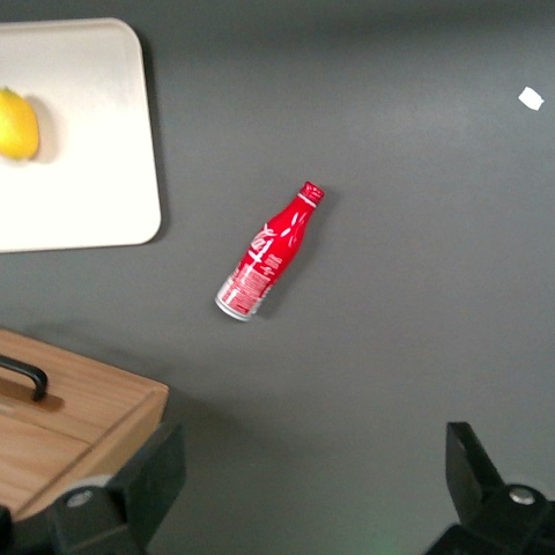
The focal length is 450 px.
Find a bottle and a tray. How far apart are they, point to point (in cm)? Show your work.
Bottle: pixel (275, 245), depth ≈ 52.6 cm
Tray: pixel (87, 190), depth ≈ 56.3 cm
Difference across the image ≈ 25.7 cm
Depth difference = 56.3 - 52.6 = 3.7 cm
Straight-line distance = √(difference across the image² + depth difference²) = √(25.7² + 3.7²) = 26.0 cm
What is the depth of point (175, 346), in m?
0.59
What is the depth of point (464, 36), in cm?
53.9
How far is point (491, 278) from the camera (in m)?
0.58
